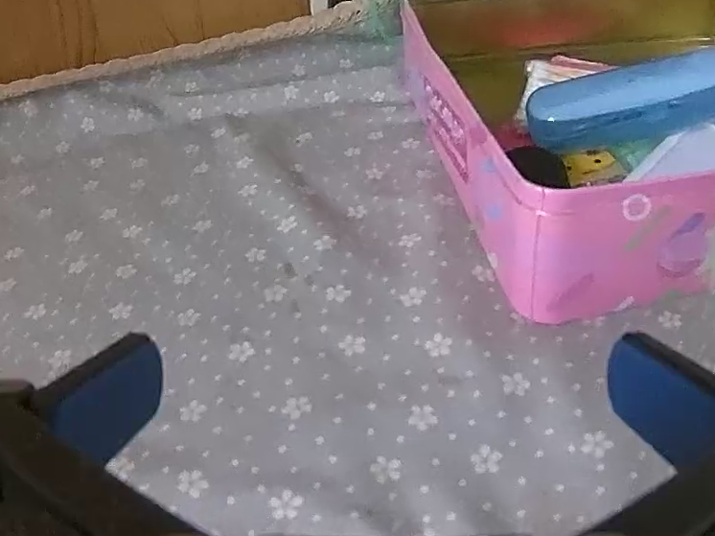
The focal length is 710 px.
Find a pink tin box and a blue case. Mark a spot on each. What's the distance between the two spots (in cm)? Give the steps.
Pink tin box: pixel (581, 252), depth ≈ 29.6 cm
Blue case: pixel (666, 97), depth ≈ 39.0 cm
Offset across the image ≈ 10.9 cm
Depth offset = 39.0 − 29.6 = 9.4 cm
Distance = √(offset across the image² + depth offset²) = √(10.9² + 9.4²) = 14.4 cm
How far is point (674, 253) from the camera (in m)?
0.306
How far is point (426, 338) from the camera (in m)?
0.310
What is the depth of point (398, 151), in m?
0.470
